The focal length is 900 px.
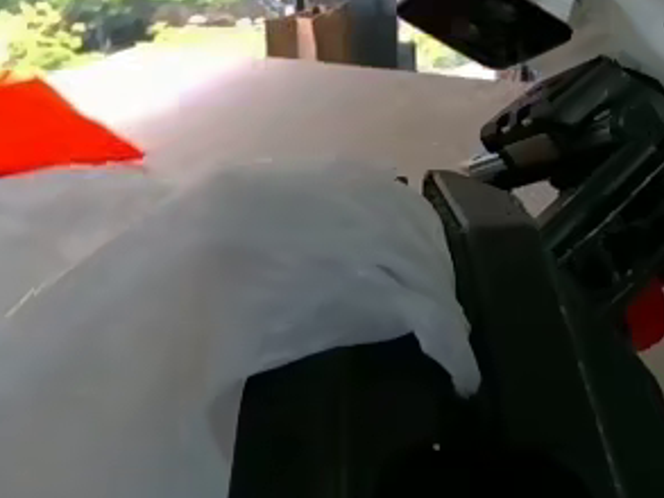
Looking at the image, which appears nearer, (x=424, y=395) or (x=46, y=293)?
(x=424, y=395)

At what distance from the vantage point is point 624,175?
215 millimetres

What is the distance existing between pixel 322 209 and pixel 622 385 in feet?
0.09

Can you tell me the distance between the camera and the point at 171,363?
0.250 ft

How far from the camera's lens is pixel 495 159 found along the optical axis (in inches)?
9.87

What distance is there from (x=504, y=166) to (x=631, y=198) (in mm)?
43

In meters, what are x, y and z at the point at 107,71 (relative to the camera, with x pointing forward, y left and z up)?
(0.804, 0.202, 0.162)

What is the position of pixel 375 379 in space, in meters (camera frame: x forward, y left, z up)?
(0.067, -0.003, -0.009)

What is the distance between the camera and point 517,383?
0.212ft

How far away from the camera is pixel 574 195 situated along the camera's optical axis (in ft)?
0.70

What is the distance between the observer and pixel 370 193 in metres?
0.08

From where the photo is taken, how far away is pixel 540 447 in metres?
0.06

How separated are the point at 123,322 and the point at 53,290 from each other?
0.55 inches

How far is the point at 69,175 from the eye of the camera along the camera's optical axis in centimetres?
22.7

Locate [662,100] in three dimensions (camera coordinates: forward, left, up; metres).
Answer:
(0.222, -0.082, 0.037)

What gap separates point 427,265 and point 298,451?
0.02 meters

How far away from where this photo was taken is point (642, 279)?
0.22 meters

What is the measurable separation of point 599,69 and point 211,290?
0.587 feet
